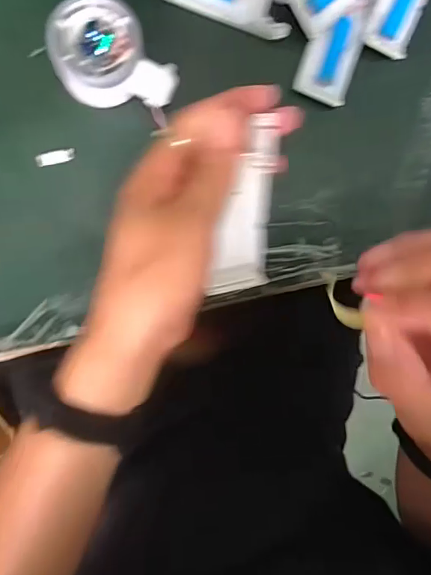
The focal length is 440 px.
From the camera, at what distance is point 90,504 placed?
281mm

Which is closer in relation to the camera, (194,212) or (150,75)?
(194,212)

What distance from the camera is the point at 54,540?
27.3 centimetres

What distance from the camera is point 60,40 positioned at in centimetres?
28.7

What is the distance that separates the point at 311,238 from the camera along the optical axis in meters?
0.37

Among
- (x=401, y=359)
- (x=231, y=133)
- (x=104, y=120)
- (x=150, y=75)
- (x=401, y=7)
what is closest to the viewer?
(x=401, y=359)

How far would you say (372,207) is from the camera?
1.288ft

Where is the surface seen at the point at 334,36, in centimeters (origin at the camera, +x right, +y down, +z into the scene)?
(9.5, -19.9, 35.0)

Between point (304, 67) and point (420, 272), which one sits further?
point (304, 67)

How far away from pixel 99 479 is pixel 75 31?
0.29 meters

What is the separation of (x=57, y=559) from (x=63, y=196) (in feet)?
0.92

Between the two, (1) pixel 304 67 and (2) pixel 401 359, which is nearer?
(2) pixel 401 359

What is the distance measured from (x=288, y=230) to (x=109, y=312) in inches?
7.49

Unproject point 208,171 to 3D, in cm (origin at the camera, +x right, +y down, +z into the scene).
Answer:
(-0.4, -6.0, 22.9)

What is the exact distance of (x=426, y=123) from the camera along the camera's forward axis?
0.38 meters

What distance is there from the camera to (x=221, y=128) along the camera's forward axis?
22.5 centimetres

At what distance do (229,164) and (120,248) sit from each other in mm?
72

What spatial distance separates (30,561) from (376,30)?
17.64 inches

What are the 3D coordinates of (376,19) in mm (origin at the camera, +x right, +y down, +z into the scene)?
(127, -211, 347)

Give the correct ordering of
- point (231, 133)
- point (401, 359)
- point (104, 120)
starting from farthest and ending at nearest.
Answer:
point (104, 120) → point (231, 133) → point (401, 359)

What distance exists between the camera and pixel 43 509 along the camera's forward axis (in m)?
0.26

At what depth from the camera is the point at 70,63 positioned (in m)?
0.29

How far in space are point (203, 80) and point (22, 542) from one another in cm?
61.3
